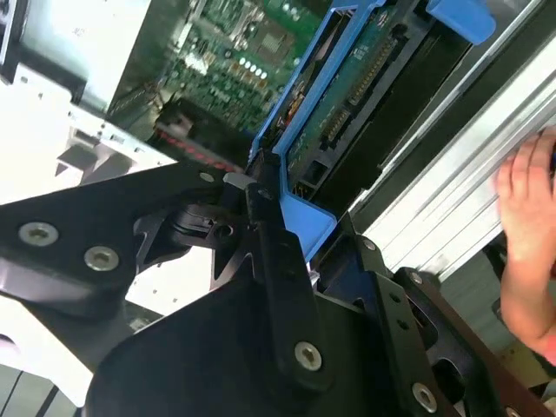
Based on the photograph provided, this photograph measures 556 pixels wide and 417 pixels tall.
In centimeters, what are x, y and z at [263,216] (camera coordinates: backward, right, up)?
(-10.0, -0.4, -0.3)

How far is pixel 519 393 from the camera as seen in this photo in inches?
3.35

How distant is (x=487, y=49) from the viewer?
0.260m

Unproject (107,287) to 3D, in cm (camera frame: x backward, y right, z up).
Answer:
(-6.2, -3.1, -1.5)

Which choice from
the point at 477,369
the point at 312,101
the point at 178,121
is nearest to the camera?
the point at 477,369

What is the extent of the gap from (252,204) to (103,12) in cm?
24.8

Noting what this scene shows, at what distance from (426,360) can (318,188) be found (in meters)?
0.070

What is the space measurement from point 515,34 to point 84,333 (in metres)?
0.321

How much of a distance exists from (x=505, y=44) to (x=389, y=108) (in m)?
0.211

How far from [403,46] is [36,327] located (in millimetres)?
121

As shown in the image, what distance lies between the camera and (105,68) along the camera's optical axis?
28.0 cm

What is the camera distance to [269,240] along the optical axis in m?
0.088

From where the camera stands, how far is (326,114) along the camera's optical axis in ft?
0.424

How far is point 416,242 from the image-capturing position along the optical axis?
1.838 feet

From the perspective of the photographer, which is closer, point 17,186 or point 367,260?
point 367,260

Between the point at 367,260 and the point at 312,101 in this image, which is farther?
the point at 312,101

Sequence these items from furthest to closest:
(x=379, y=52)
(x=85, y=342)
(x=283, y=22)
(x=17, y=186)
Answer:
(x=17, y=186) → (x=283, y=22) → (x=379, y=52) → (x=85, y=342)

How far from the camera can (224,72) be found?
0.413 m

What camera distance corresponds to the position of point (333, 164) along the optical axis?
12.7 centimetres

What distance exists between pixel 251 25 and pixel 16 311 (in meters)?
0.393

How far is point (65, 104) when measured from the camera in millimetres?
283

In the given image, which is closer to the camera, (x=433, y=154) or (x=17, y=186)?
(x=433, y=154)

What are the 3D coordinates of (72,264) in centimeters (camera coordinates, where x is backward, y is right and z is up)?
(-6.2, -3.7, -1.0)
